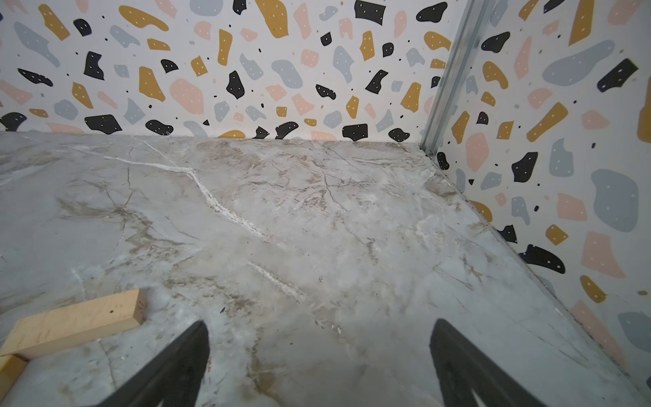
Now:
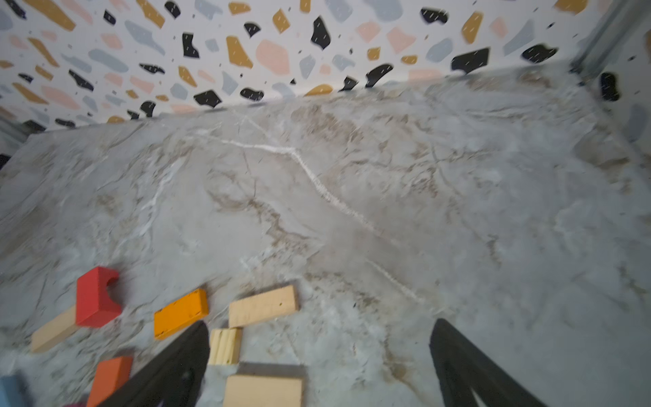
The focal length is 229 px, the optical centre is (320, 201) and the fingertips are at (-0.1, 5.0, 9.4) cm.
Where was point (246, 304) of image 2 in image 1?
[51, 317]
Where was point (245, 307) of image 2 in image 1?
[46, 321]
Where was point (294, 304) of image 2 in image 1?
[134, 311]
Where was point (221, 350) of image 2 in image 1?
out of view
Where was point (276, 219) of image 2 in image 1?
[146, 226]
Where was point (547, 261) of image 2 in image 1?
[413, 256]
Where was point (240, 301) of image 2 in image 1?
[42, 314]
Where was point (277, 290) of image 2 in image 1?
[113, 295]
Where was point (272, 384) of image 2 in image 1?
out of view
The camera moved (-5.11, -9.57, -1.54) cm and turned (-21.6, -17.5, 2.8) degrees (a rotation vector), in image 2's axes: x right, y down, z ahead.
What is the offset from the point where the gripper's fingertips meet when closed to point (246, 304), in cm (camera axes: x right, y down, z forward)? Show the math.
Same point in image 1: (51, 317)
Lens distortion: small
Without the rotation = (51, 317) rotated by (21.6, 17.5, -2.8) degrees = (194, 216)
Parallax in y = 216 − 304 = -88 px
Pixels from centre = 216 − 201 = 15 px
Depth = (focal length × move down − pixels from centre × move ahead) ÷ parallax = (229 × (-9.57) − 15 × (-1.54)) ÷ (-88) = (-2191.53 − (-23.1)) ÷ (-88) = -2168.43 ÷ (-88) = 24.6 cm
Right of the camera ≈ -7.9 cm
Down from the camera ≈ 10.4 cm
Offset = (right, down, depth) − fingertips = (-7.9, 10.4, 24.6) − (-0.1, 5.0, 9.4) = (-7.8, 5.4, 15.2) cm
Is that point where the fingertips would close? no
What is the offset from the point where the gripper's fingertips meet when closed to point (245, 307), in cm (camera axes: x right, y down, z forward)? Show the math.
Same point in image 1: (46, 321)
Lens distortion: small
Without the rotation = (46, 321) rotated by (21.6, 17.5, -2.8) degrees = (192, 218)
Parallax in y = 218 − 307 = -89 px
Pixels from centre = 218 − 201 = 17 px
Depth = (focal length × move down − pixels from centre × move ahead) ÷ parallax = (229 × (-9.57) − 17 × (-1.54)) ÷ (-89) = (-2191.53 − (-26.18)) ÷ (-89) = -2165.35 ÷ (-89) = 24.3 cm
Right of the camera ≈ -8.0 cm
Down from the camera ≈ 10.5 cm
Offset = (right, down, depth) − fingertips = (-8.0, 10.5, 24.3) − (-0.1, 5.0, 9.4) = (-7.9, 5.5, 14.9) cm
Is that point where the fingertips would close? no
